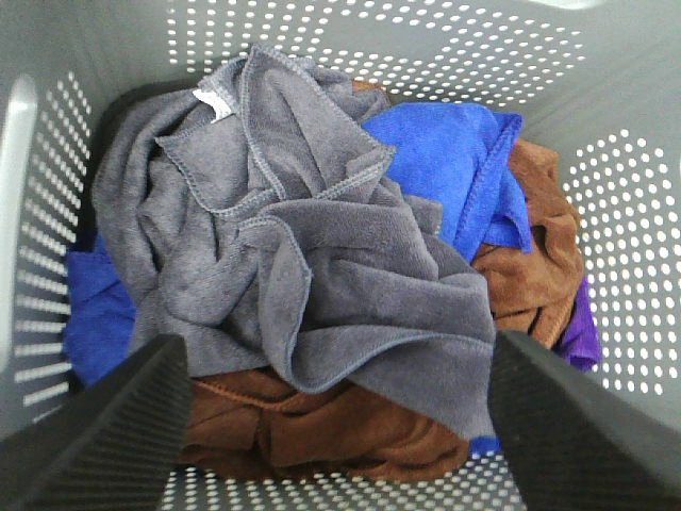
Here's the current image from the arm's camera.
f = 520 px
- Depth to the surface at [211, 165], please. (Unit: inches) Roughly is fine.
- 13 inches or so.
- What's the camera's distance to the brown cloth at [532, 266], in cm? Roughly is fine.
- Approximately 34 centimetres.
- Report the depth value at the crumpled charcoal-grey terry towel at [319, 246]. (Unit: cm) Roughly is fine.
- About 31 centimetres.
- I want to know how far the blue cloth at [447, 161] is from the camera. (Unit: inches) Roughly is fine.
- The camera is 14 inches from the blue cloth at [447, 161].
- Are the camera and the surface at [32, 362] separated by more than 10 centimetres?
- Yes
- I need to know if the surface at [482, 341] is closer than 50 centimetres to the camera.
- Yes
